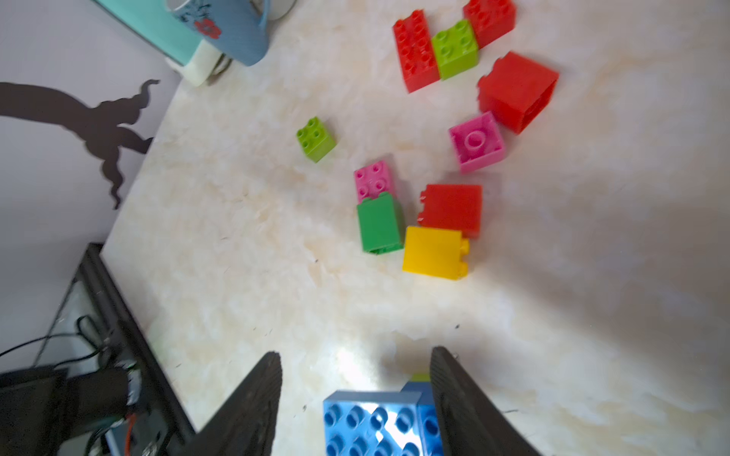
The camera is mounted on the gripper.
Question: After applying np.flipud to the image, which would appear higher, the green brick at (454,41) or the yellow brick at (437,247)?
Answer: the yellow brick

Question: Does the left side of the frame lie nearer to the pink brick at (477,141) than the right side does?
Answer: no

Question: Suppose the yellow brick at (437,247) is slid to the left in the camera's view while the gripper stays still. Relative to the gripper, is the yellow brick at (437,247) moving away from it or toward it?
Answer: toward it

